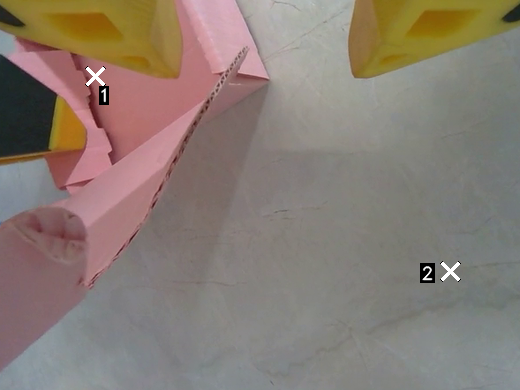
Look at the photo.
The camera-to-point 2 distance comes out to 14.9 centimeters.
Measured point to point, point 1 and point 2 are 26.0 centimeters apart.
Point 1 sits 25.6 centimeters from the camera.
